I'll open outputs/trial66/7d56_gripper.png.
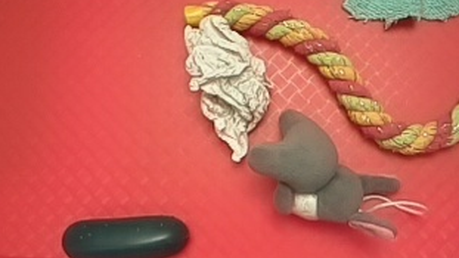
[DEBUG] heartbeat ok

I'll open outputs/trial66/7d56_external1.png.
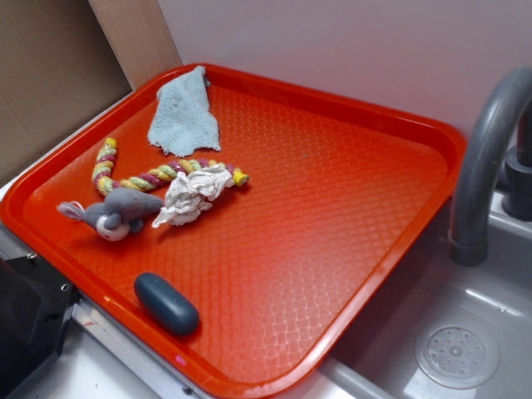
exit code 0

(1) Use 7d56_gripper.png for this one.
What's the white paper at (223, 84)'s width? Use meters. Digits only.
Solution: 0.039
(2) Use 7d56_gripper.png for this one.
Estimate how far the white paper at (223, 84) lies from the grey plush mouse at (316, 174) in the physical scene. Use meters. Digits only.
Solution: 0.068
